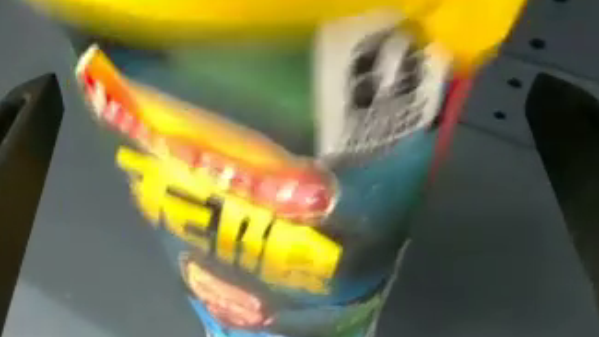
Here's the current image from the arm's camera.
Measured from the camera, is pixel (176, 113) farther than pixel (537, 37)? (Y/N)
N.
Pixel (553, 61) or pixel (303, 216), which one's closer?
Pixel (303, 216).
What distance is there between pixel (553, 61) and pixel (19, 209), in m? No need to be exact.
About 0.21 meters.
